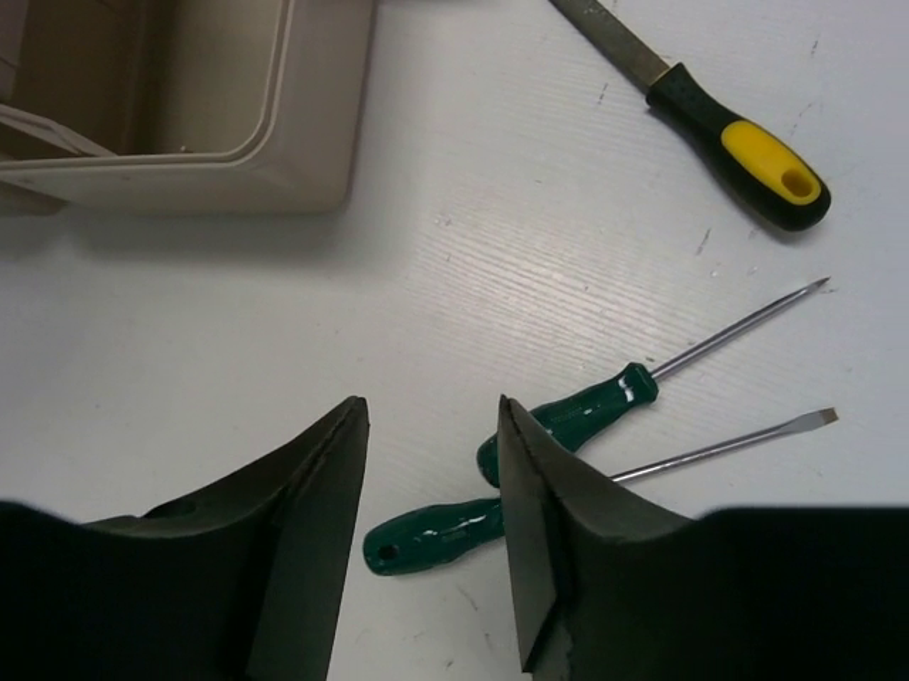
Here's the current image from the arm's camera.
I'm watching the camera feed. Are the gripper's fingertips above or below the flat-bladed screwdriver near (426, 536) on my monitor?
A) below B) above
B) above
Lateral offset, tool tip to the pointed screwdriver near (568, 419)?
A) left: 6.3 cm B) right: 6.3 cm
B) right: 6.3 cm
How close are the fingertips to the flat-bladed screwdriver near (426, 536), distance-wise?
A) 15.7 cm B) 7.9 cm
A) 15.7 cm
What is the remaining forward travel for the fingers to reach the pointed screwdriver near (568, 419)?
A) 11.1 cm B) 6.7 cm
B) 6.7 cm
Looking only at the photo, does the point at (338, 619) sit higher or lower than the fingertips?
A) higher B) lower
B) lower
